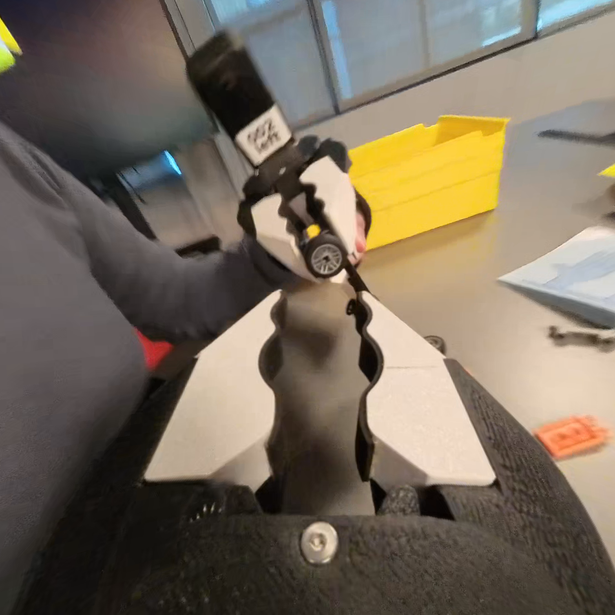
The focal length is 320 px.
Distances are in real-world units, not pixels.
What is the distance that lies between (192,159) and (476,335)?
2.85 meters

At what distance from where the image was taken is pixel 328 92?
2.63m

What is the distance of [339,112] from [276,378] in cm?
293.1

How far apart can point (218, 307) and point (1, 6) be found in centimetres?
162.9

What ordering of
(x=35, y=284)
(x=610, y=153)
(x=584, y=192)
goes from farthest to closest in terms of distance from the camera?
1. (x=610, y=153)
2. (x=584, y=192)
3. (x=35, y=284)

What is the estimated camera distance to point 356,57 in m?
2.52

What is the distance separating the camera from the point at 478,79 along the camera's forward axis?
2497 mm

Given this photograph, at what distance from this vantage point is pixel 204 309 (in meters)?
0.45

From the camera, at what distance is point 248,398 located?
3.18 inches

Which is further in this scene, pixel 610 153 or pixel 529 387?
pixel 610 153

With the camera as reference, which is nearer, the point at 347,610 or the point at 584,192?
the point at 347,610

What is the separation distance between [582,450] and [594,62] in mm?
3606

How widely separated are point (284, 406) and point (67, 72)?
1.71 meters

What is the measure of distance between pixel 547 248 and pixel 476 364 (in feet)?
0.58

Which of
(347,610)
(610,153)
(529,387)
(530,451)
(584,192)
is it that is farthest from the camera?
(610,153)

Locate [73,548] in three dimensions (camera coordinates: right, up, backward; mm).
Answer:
(-39, -41, -53)

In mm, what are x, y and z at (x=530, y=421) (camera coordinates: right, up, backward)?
(131, -67, -175)

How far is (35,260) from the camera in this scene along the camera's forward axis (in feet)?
0.85

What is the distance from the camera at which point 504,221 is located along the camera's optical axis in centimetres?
38.2

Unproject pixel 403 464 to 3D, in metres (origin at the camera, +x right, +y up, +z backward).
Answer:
(0.020, -0.033, -0.063)

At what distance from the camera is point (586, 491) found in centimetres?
13.9

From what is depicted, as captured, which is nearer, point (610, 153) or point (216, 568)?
point (216, 568)

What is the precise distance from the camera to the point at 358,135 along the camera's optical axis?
8.942 feet
